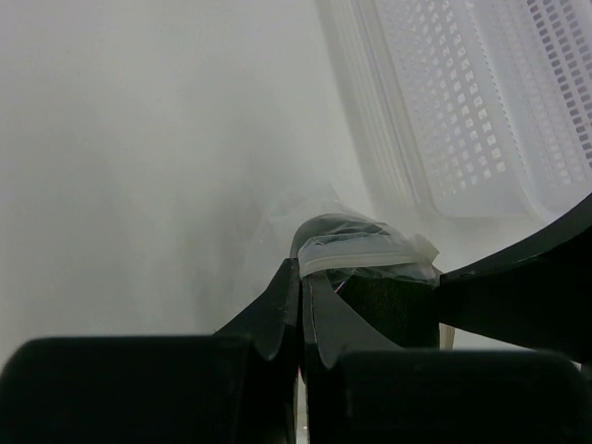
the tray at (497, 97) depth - 27cm
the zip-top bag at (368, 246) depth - 15cm
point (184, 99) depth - 27cm
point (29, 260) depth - 20cm
